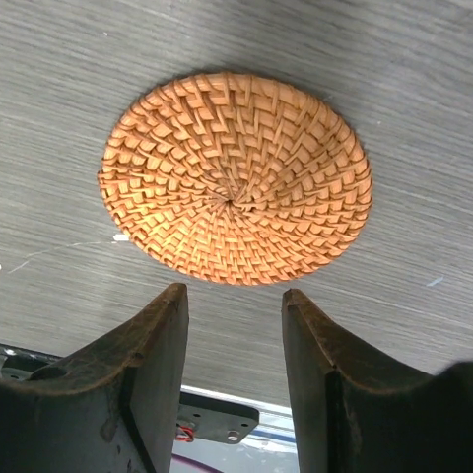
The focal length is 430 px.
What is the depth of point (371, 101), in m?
0.14
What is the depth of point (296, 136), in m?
0.14
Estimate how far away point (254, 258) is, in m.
0.20
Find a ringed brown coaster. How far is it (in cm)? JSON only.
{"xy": [234, 177], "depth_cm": 16.1}
